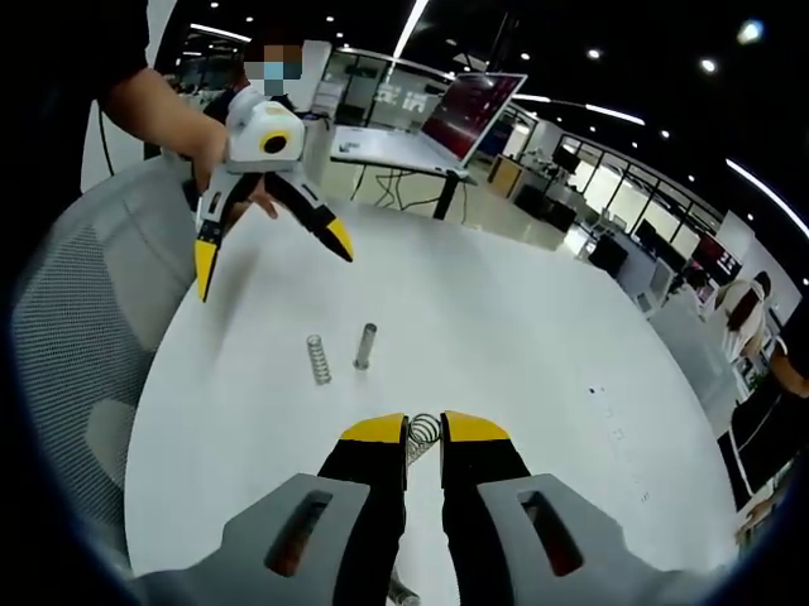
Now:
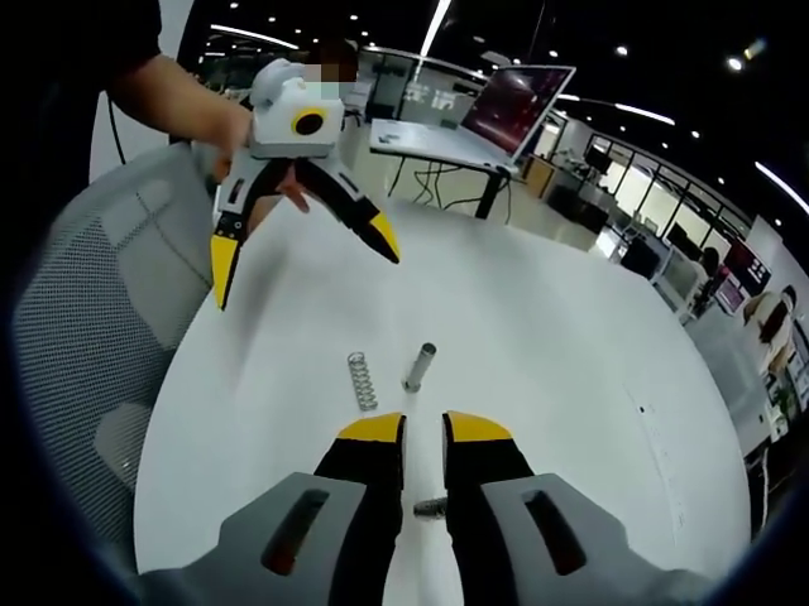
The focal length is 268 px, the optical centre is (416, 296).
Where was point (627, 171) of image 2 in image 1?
[596, 170]
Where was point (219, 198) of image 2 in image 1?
[200, 209]
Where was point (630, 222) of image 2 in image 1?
[598, 219]
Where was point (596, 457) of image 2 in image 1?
[542, 433]
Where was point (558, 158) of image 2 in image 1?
[526, 158]
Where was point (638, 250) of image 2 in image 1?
[607, 246]
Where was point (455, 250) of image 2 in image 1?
[409, 249]
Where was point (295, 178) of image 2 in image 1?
[264, 189]
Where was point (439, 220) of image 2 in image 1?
[395, 221]
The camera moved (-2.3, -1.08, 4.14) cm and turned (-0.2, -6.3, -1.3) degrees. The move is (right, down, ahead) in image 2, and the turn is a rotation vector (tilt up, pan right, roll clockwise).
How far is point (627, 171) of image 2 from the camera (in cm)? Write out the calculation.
Match in image 1: (596, 170)
Lens distortion: too large to triangulate
Estimated depth ≈ 394.6 cm
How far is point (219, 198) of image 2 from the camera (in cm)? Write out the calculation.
Match in image 1: (200, 209)
Lens distortion: too large to triangulate
Estimated depth ≈ 15.6 cm
